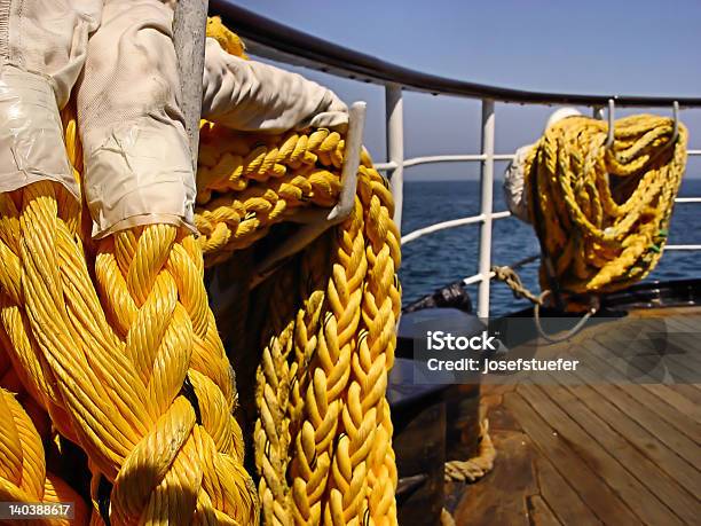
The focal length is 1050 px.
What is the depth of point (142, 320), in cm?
190.5
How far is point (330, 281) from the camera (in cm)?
242.2
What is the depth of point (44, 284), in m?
1.904
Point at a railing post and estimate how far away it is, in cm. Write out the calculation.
Position in the image: (485, 206)
Edges: (482, 316), (487, 99)
Size in pixels = sqrt((487 - 482)**2 + (316 - 99)**2) = 217 px
True size ~ 97.4 cm
Distance from the camera = focal length * true size / size in pixels = 1050 * 97.4 / 217 = 471.3 cm
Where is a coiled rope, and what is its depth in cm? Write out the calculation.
Position in the image: (598, 209)
Edges: (541, 335), (644, 115)
Size in pixels = sqrt((644 - 541)**2 + (335 - 115)**2) = 243 px
True size ~ 103.4 cm
Distance from the camera = focal length * true size / size in pixels = 1050 * 103.4 / 243 = 446.8 cm
